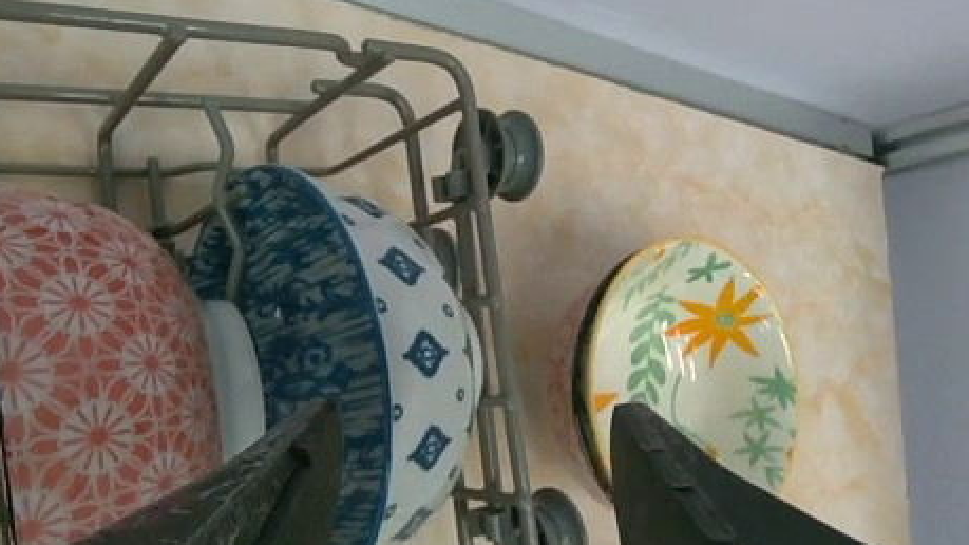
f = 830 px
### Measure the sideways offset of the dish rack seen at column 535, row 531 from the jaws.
right by 0.6 in

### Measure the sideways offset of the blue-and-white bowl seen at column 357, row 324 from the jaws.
left by 1.1 in

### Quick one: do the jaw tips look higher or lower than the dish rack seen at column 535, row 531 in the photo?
higher

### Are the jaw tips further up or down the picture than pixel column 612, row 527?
up

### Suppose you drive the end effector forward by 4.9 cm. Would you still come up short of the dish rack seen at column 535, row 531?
nope

